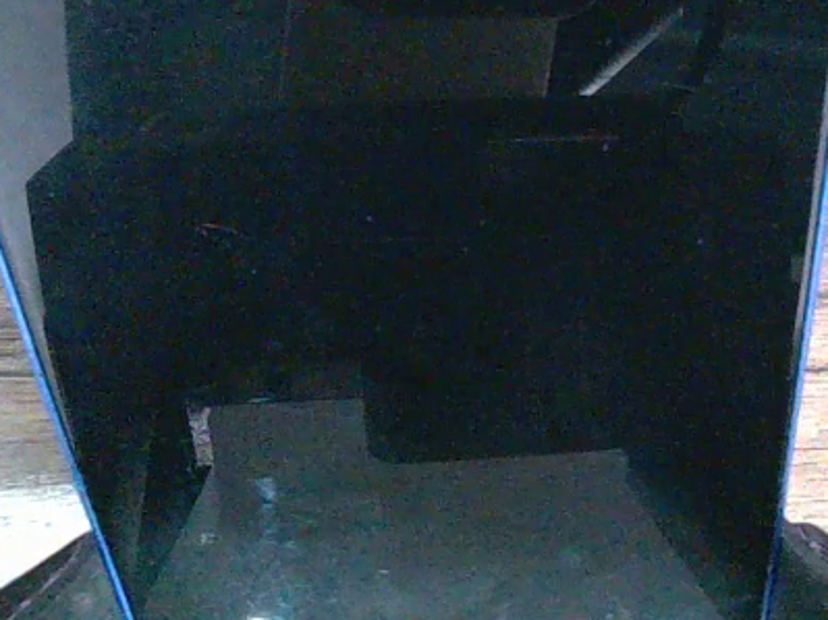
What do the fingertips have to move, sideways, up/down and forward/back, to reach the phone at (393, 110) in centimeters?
left by 0.5; up by 5.6; back by 0.7
